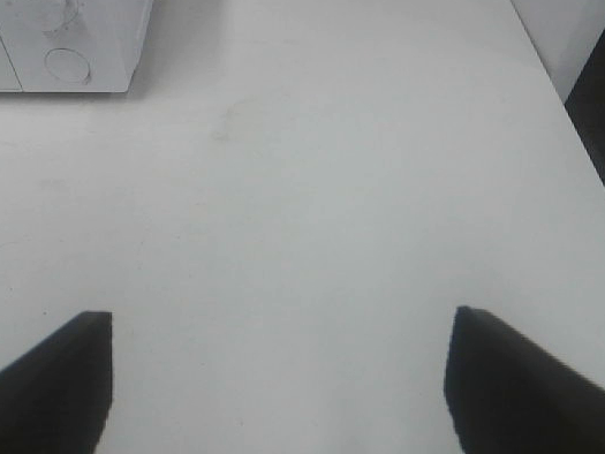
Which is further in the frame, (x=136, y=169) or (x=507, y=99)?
(x=507, y=99)

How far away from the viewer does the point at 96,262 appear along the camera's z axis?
41.0cm

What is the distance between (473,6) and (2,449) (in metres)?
0.659

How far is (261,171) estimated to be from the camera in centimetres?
46.9

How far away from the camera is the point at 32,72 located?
0.479 m

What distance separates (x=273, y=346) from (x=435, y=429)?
0.108 m

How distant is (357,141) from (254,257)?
149 mm

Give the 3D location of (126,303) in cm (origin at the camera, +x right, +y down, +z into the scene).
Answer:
(-12.0, 5.2, 39.1)

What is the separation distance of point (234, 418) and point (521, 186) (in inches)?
11.40

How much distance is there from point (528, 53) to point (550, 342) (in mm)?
324

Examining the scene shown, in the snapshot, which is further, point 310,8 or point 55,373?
point 310,8

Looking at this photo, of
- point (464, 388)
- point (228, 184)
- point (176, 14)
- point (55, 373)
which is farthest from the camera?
point (176, 14)

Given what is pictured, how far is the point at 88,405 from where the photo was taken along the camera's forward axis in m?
0.104

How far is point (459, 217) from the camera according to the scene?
448 millimetres

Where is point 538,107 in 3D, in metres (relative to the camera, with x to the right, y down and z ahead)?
(0.215, -0.109, 0.533)

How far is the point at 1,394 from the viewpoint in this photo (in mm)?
83

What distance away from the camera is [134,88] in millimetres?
529

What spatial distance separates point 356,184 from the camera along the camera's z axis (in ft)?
1.524

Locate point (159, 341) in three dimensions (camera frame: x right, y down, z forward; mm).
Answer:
(-93, 74, 375)

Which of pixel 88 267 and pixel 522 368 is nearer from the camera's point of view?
pixel 522 368

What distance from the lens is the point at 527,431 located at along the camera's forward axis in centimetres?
9.2

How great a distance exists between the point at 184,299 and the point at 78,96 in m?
0.245

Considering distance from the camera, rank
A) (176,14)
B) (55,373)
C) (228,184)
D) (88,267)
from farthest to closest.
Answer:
(176,14) > (228,184) > (88,267) > (55,373)
